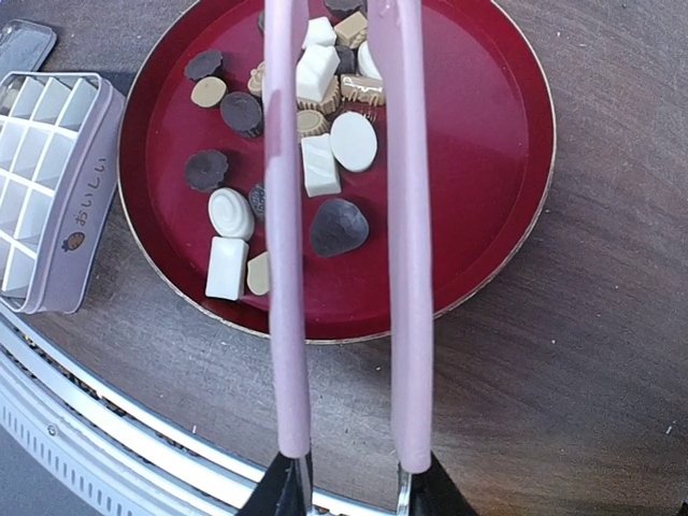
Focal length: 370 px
**At what distance from the camera does the surface at (81,110) appear (inches)? Round it.**
8in.

**depth of the surface at (616,233)
Give it in inches. Round it.**
8in.

**Say the depth of the surface at (335,196). Give it in inches. Round it.**
9in.

